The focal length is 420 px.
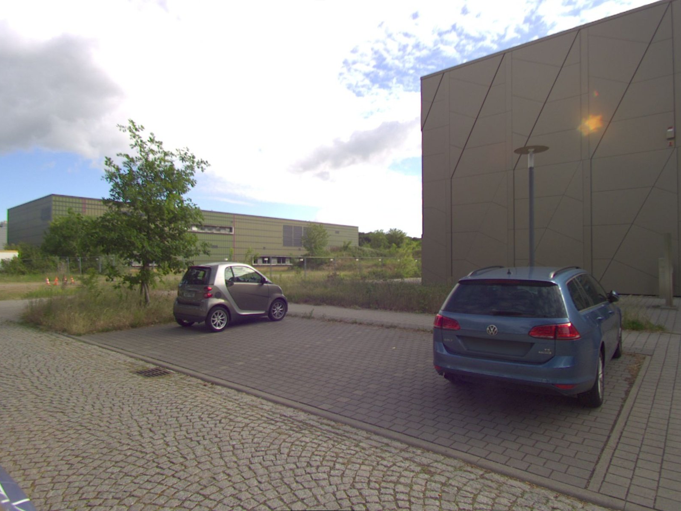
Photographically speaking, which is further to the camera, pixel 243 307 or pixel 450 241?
pixel 450 241

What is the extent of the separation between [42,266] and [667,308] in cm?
4783

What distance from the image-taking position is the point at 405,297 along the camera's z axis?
1264cm

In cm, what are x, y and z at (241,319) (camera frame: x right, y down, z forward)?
(-238, 150, 1009)

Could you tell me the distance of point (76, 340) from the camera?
9.11m

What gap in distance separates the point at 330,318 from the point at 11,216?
7706 centimetres

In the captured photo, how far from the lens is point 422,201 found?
2052 cm

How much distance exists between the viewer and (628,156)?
15.4 metres

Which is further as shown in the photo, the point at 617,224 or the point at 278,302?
the point at 617,224

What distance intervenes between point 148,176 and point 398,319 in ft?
27.6

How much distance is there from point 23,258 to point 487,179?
44.1 m

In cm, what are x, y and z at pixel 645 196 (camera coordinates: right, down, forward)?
(1052, -200, 1512)

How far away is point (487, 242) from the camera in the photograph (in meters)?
18.5

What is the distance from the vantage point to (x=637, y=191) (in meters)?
15.3

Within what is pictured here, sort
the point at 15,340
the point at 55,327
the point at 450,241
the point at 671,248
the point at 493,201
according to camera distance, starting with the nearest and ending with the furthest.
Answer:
the point at 15,340 < the point at 55,327 < the point at 671,248 < the point at 493,201 < the point at 450,241

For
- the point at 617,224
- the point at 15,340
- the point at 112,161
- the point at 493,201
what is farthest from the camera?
the point at 493,201

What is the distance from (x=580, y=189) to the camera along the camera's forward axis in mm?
16334

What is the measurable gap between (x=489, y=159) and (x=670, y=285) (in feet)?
25.8

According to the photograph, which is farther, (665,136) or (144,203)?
(665,136)

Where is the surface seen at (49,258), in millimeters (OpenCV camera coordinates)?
(-30174, 296, 42795)

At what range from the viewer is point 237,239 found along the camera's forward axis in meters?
77.4

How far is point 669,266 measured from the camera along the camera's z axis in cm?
1414

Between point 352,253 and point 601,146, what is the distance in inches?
2444
